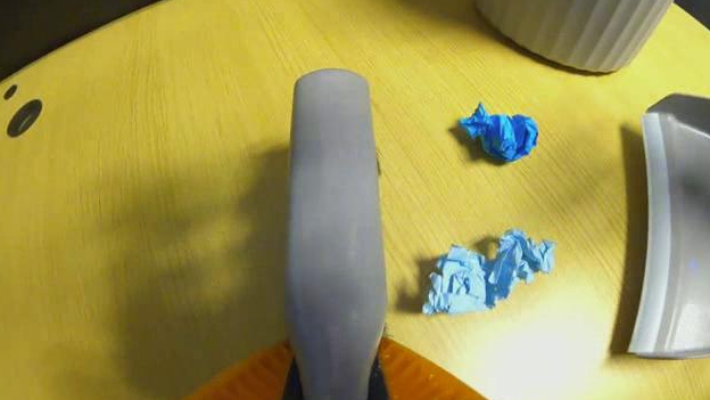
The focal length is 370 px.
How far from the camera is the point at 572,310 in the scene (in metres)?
0.174

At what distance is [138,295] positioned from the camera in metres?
0.180

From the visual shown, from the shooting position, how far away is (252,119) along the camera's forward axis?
0.228m

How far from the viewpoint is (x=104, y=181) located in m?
0.210

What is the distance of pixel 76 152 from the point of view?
0.722 feet

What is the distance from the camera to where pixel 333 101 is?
0.143 m

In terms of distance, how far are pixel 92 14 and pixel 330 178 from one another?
14.24 inches

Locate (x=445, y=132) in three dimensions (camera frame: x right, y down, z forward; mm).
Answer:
(59, -49, 228)

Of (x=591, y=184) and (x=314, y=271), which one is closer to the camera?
(x=314, y=271)

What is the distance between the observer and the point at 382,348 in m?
0.130

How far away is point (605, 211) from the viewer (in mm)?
201

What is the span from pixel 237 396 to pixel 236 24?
0.304 metres

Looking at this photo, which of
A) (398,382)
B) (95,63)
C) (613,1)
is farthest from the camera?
(95,63)

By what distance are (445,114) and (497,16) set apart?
12.6cm

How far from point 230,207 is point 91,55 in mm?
258

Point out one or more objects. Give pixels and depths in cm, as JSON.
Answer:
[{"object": "wooden desktop", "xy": [123, 236], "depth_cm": 19.4}, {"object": "darker blue wad", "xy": [501, 133], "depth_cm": 20.2}, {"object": "small broom", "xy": [332, 236], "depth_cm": 11.8}, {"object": "pale blue paper wad", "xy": [484, 274], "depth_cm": 17.5}]

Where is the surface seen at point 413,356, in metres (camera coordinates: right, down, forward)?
(0.022, 0.066, 0.124)

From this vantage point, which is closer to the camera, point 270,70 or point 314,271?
point 314,271
